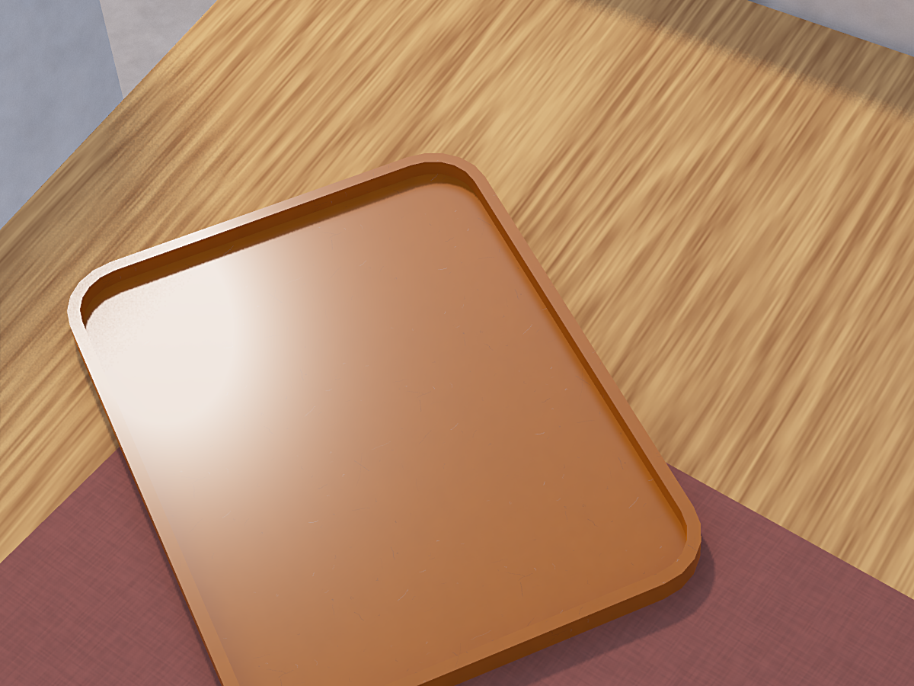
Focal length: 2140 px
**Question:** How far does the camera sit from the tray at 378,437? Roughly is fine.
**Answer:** Roughly 94 cm.

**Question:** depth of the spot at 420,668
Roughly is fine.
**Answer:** Roughly 86 cm.

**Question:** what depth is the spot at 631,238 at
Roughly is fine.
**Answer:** Roughly 101 cm.

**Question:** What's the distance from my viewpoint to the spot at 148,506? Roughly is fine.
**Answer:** Roughly 91 cm.

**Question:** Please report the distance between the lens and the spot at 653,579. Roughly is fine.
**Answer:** Roughly 87 cm.

